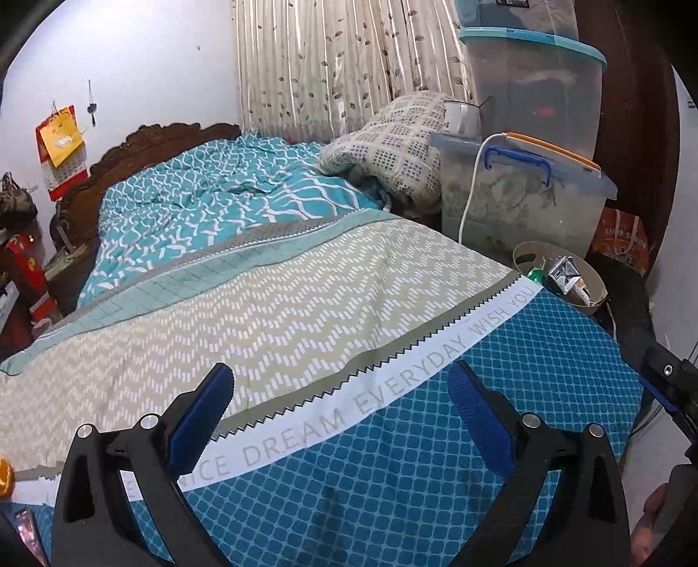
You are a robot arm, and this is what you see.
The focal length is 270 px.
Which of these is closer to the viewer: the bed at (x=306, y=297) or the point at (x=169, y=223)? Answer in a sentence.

That would be the bed at (x=306, y=297).

